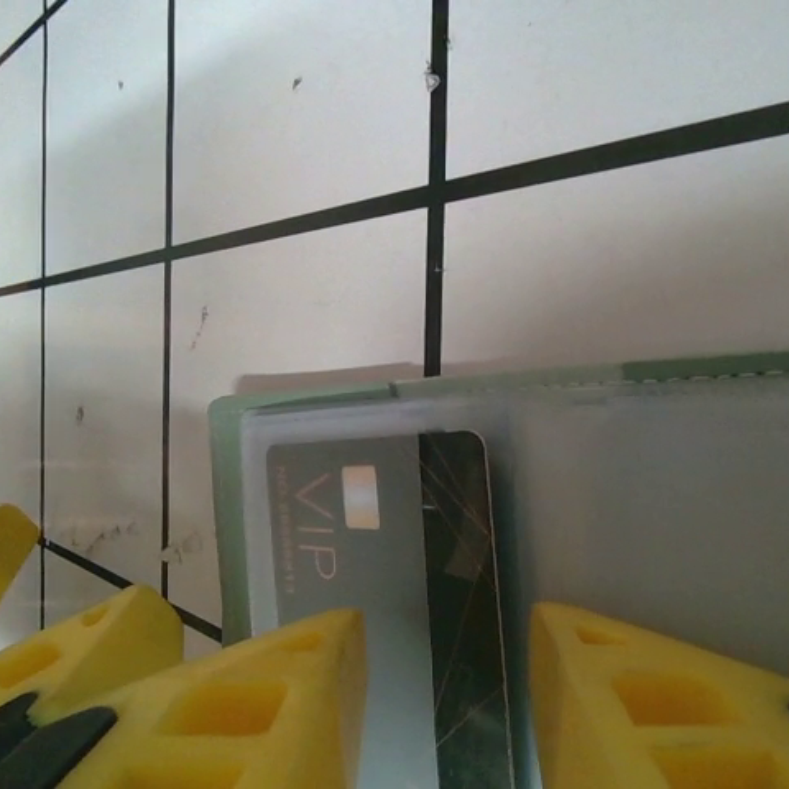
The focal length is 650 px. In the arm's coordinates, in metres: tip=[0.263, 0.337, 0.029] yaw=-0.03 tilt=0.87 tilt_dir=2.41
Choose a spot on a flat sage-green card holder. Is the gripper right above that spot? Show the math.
Flat sage-green card holder: at (761, 525)
Going straight down, the gripper lands at: (502, 620)
Error right in the picture ≈ 0.039 m
Error up in the picture ≈ 0.017 m
Picture right, in the arm's axes = (cos(yaw), sin(yaw)) = (cos(-0.03), sin(-0.03)) = (1.000, -0.030)
Picture up, in the arm's axes = (-sin(yaw), cos(yaw)) = (0.030, 1.000)
Move = error right × picture right + error up × picture up = 0.039 × (1.000, -0.030) + 0.017 × (0.030, 1.000) = (0.040, 0.016) m
New position = tip + move = (0.263, 0.337) + (0.040, 0.016) = (0.303, 0.353) m
Length of the move = √(0.040² + 0.016²) = 0.043 m
Lined up (within 0.02 m)? 0.043 ≥ 0.02, so no
